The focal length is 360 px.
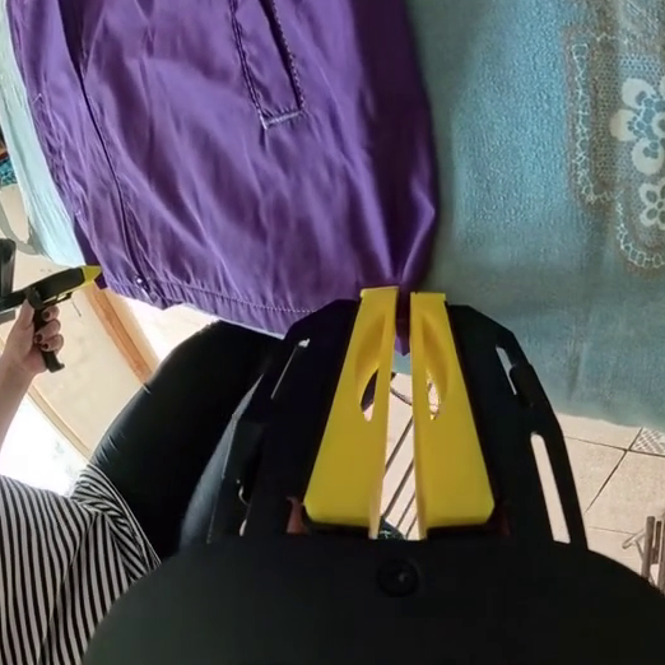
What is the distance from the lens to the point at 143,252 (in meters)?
0.33

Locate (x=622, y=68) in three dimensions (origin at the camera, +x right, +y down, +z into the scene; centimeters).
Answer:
(9.7, -9.2, 7.3)

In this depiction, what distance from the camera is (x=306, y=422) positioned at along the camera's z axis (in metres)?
0.08

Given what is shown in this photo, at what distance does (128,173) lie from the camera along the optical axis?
281 mm

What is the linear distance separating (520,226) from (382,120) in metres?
0.07

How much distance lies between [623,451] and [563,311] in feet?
3.90

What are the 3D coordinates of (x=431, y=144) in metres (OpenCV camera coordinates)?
(0.040, -0.079, 0.133)

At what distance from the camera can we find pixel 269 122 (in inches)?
6.50

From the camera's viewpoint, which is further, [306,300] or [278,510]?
[306,300]

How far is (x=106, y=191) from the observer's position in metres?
0.33

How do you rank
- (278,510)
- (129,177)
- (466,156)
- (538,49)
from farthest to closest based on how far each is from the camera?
(129,177) > (466,156) > (538,49) > (278,510)

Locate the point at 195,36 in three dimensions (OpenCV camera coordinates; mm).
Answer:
(-91, -169, 161)

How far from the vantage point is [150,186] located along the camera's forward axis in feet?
0.86

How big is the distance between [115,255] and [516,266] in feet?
1.40

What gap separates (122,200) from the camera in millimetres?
315

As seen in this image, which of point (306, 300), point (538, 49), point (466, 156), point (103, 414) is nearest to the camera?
point (538, 49)

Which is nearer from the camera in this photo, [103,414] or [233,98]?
[233,98]

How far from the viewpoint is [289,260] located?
21.3 centimetres

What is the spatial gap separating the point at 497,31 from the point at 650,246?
0.343 ft

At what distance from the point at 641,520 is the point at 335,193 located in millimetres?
1743

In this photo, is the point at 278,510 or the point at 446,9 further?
the point at 446,9

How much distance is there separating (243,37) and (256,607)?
0.21m

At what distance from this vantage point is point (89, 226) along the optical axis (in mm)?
409
